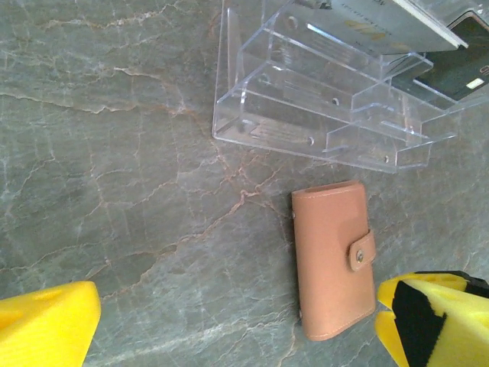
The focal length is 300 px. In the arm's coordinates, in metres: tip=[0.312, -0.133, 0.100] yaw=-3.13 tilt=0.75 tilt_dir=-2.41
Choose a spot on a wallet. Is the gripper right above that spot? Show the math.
Wallet: pixel (331, 264)
Spot straight below the gripper: (155, 249)
Error right in the image ~ 0.118 m
Error up in the image ~ -0.021 m
Image right, in the arm's axes = (cos(yaw), sin(yaw)) = (cos(-3.13), sin(-3.13)) = (-1.000, -0.012)
Image up, in the arm's axes = (-sin(yaw), cos(yaw)) = (0.012, -1.000)
Move = error right * image right + error up * image up = 0.118 * (-1.000, -0.012) + (-0.021) * (0.012, -1.000) = (-0.118, 0.020) m
Target = tip + move = (0.312, -0.133) + (-0.118, 0.020) = (0.194, -0.113) m
Length of the move = sqrt((-0.118)**2 + 0.020**2) = 0.120 m
Lined up (within 0.02 m)? 0.120 >= 0.02, so no
